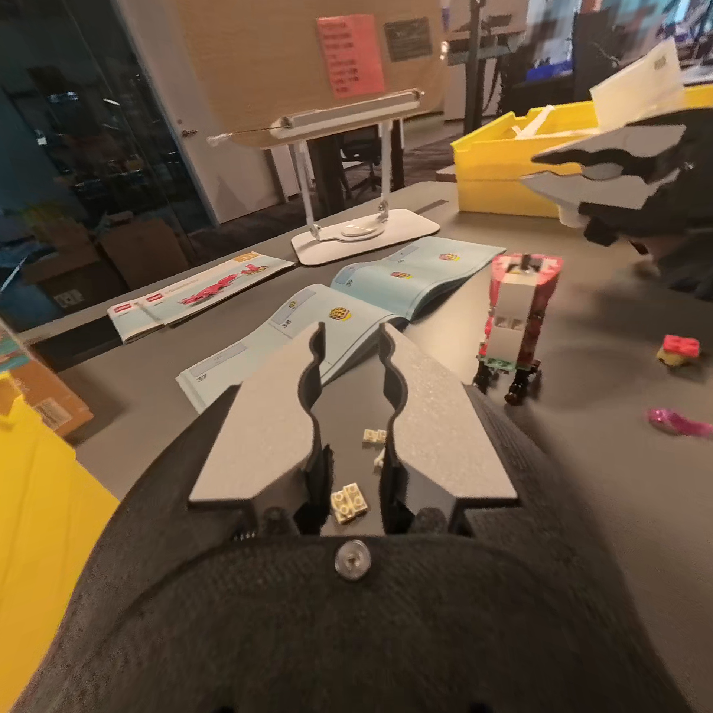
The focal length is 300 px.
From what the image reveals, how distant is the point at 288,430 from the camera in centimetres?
7.9

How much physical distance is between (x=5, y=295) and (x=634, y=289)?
4.137m

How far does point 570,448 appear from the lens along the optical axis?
172mm

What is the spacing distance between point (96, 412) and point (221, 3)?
0.436m

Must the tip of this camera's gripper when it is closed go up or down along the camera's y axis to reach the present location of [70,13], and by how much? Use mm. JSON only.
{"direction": "up", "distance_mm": 3006}

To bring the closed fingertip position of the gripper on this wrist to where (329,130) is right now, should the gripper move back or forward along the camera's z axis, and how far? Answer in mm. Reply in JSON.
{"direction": "forward", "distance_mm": 234}

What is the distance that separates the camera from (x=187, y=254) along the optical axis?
8.407 feet

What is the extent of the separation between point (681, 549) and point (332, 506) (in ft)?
0.521

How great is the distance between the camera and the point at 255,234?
120.76 inches

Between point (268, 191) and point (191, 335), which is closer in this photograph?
point (191, 335)

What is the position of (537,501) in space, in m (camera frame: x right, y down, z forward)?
(0.038, 0.031, 0.063)

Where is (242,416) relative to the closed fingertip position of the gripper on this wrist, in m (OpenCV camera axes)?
(-0.032, 0.032, -0.069)

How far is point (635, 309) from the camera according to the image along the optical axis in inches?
10.00

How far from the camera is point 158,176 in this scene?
3.376 m

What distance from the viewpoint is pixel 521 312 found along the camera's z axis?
0.155 m

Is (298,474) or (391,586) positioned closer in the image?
(391,586)

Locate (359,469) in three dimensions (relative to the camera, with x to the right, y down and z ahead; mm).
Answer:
(2, 69, 183)

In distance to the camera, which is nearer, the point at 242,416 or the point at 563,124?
the point at 242,416

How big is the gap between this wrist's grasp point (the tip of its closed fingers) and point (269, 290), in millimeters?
284

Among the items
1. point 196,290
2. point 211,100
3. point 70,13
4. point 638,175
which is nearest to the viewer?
point 638,175

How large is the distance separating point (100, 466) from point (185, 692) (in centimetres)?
24.4

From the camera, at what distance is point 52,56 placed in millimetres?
2790

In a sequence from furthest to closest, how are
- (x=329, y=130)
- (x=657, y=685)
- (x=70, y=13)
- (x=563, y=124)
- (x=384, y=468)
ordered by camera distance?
1. (x=70, y=13)
2. (x=563, y=124)
3. (x=329, y=130)
4. (x=384, y=468)
5. (x=657, y=685)

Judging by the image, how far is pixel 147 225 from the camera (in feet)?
7.569

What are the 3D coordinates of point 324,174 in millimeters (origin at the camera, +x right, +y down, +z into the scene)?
(-294, -1667, 2737)

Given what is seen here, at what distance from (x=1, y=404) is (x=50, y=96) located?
4669 millimetres

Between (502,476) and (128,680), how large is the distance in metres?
0.071
